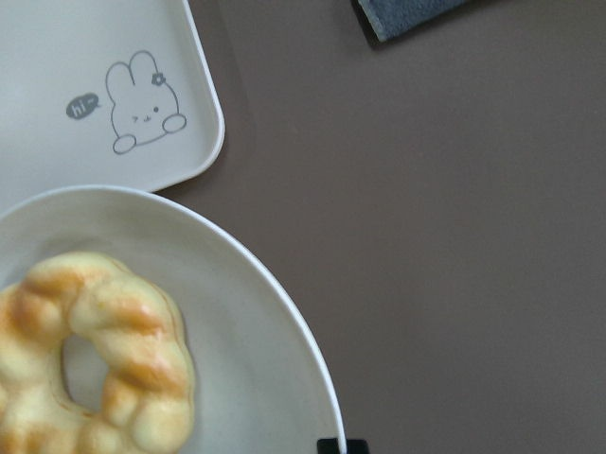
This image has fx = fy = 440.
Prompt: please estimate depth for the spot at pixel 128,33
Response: 30.1 centimeters

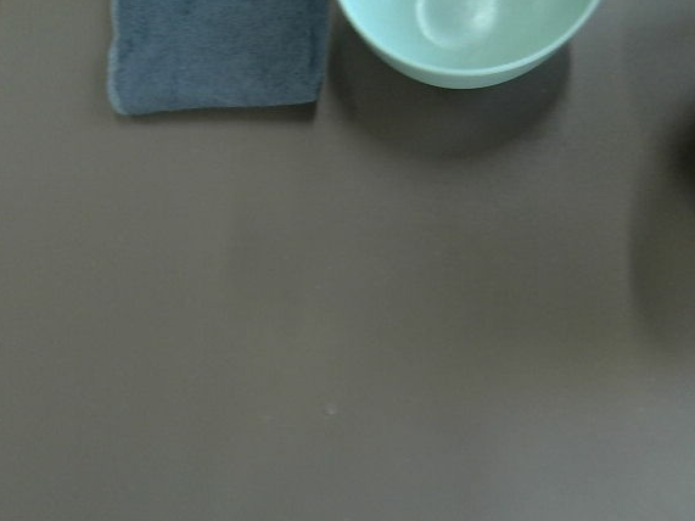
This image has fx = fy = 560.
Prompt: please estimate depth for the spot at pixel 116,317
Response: 32.7 centimeters

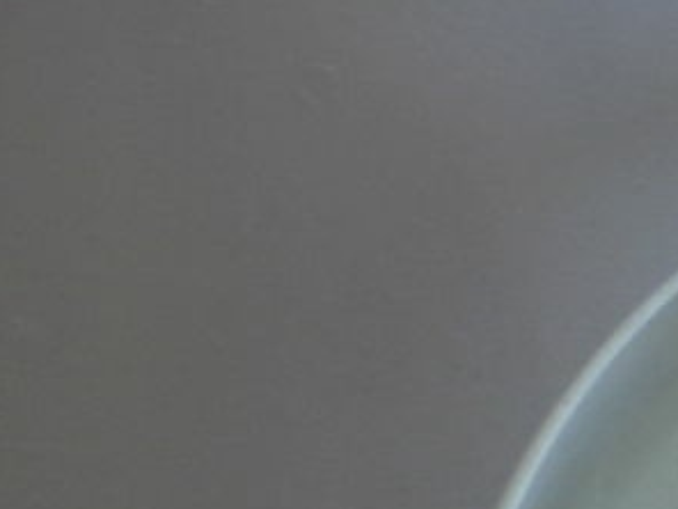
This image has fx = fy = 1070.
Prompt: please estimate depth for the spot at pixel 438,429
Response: 27.6 centimeters

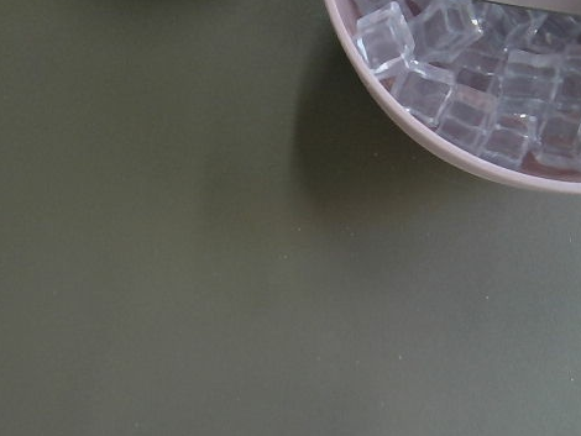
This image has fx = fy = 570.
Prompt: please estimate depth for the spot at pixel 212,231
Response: 30.5 centimeters

